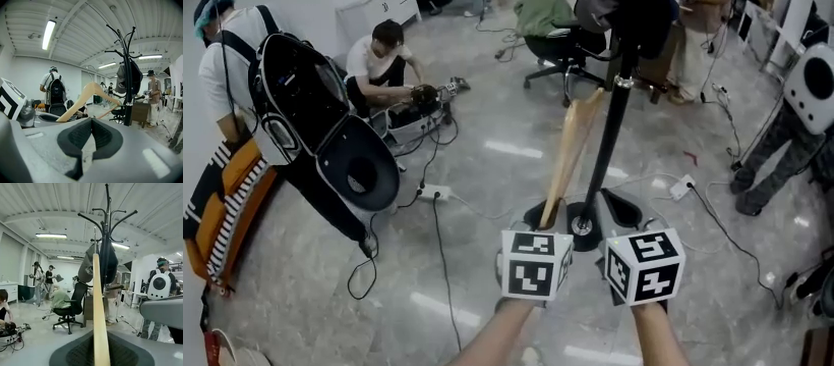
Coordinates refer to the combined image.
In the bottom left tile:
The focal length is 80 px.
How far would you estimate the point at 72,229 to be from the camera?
3.073m

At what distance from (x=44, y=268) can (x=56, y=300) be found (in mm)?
4428

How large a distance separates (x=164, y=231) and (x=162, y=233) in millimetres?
122

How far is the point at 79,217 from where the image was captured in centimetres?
214.0

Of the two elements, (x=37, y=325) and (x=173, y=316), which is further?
(x=37, y=325)

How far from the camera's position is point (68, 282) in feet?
16.797

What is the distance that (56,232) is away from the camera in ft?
10.837

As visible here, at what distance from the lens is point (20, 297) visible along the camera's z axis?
114.15 inches

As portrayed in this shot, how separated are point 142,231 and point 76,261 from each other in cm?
405.5

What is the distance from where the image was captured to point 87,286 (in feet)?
5.886

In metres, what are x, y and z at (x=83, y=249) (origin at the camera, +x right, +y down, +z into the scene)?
(-0.458, -1.436, 4.788)

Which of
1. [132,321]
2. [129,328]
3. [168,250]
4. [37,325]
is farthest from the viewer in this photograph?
[168,250]

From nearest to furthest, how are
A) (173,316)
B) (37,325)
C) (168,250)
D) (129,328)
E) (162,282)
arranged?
(173,316) < (162,282) < (37,325) < (129,328) < (168,250)

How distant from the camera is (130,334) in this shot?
1435 mm

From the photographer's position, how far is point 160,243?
2.662m

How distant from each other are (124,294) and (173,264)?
3199 mm

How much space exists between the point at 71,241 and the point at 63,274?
215.8cm

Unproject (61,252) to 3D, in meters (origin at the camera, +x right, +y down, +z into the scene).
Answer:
(-1.841, -1.430, 5.190)

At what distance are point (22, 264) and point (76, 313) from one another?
388.6 cm

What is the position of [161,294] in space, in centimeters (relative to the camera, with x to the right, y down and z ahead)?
(97.2, 24.5, 91.5)

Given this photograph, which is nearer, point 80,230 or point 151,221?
point 151,221

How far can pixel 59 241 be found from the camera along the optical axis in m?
3.945

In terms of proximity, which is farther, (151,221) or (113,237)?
(113,237)
